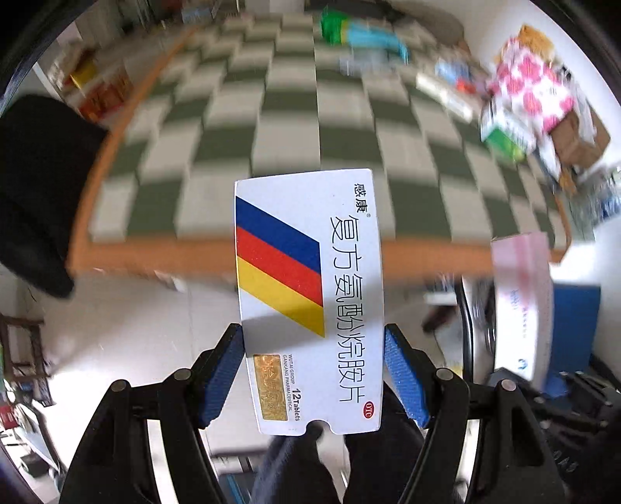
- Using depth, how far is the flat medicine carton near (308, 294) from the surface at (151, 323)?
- 106.8 cm
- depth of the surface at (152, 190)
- 22.8 cm
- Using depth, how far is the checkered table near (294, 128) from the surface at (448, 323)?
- 104.8 cm
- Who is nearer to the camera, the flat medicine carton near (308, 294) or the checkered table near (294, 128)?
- The flat medicine carton
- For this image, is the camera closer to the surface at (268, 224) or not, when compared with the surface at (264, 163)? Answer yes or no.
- Yes
